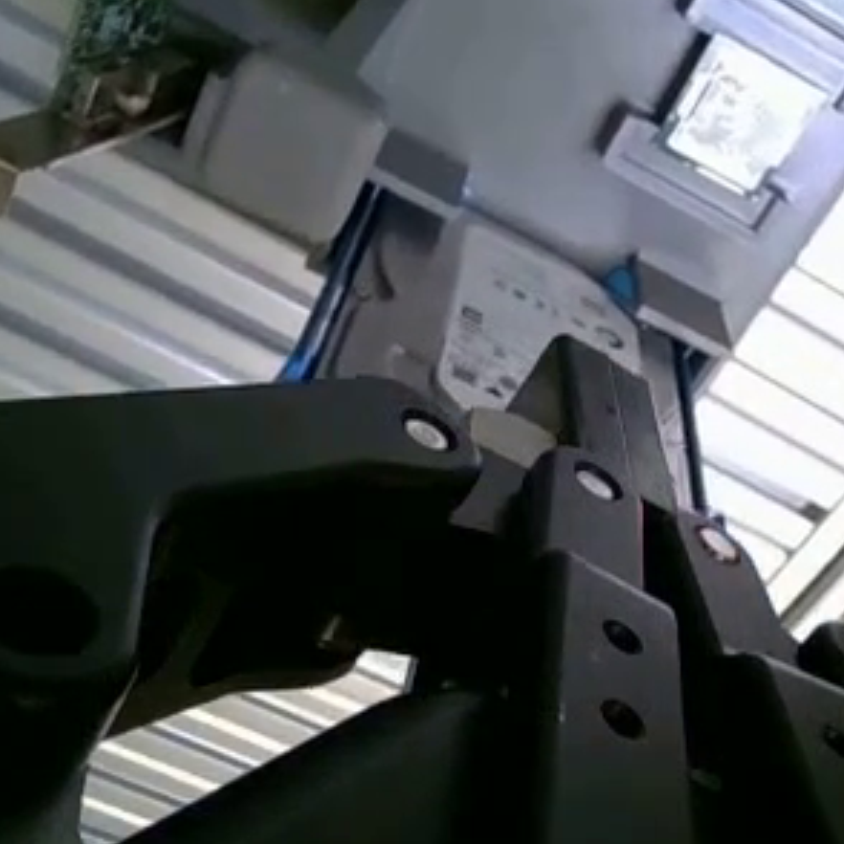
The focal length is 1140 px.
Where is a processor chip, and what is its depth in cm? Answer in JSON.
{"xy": [742, 119], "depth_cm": 33.0}
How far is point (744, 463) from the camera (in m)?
0.41
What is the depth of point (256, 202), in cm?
21.5
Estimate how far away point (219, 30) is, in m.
0.33
